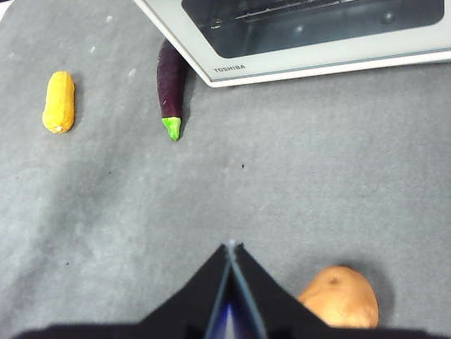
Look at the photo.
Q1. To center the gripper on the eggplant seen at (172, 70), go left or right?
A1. left

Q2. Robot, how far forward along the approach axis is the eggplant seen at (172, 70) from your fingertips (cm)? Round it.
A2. 41

